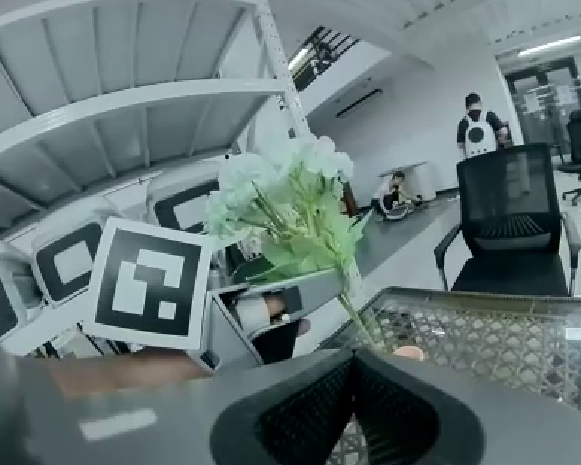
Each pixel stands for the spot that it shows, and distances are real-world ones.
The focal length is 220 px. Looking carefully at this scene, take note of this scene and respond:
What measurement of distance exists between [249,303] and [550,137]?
18.962ft

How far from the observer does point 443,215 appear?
93.90 inches

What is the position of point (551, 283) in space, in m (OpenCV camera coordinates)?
(0.950, 0.192, 0.460)

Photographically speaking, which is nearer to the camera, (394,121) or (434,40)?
(434,40)

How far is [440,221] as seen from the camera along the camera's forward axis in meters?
2.306

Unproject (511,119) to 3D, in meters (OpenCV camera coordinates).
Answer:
(3.209, -1.840, 2.152)

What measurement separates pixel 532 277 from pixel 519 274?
0.214 feet

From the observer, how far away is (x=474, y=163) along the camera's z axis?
863 millimetres

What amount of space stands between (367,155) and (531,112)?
144.02 inches

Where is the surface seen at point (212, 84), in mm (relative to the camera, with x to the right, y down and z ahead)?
(-251, -430, 619)

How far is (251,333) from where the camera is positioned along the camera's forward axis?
0.149 metres

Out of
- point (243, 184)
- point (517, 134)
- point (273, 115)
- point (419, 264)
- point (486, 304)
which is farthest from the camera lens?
point (517, 134)

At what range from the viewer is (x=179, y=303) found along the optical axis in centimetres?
11.9

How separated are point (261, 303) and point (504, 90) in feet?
14.186

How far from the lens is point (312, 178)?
0.188 metres

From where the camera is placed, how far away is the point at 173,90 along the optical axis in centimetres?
56.6

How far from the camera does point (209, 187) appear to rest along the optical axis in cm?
77.4

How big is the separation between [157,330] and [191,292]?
26 millimetres

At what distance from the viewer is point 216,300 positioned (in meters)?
0.127

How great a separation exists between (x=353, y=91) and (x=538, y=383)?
514.5cm

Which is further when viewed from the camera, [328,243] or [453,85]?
[453,85]

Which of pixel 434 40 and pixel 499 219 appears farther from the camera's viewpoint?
pixel 434 40

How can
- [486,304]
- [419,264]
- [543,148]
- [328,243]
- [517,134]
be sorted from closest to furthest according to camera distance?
1. [328,243]
2. [486,304]
3. [543,148]
4. [419,264]
5. [517,134]
